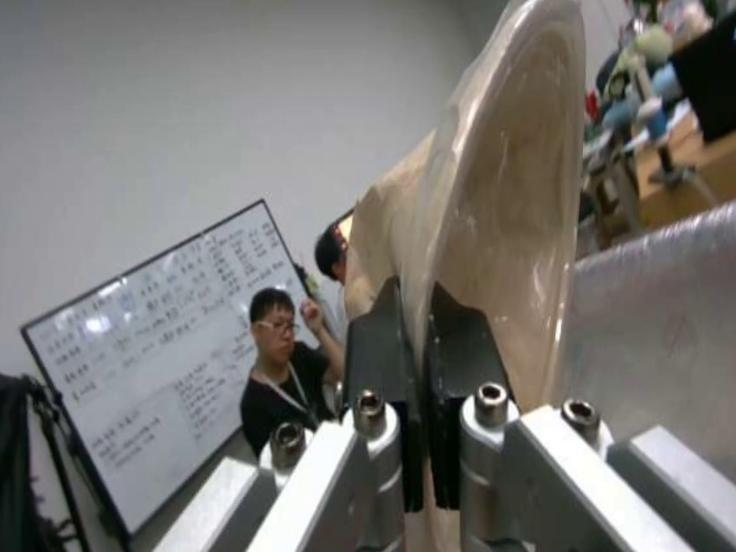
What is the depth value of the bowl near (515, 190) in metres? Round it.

About 0.2 m from the camera.

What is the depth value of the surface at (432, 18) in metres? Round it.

About 5.0 m from the camera.

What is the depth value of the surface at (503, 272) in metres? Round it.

About 0.2 m from the camera.

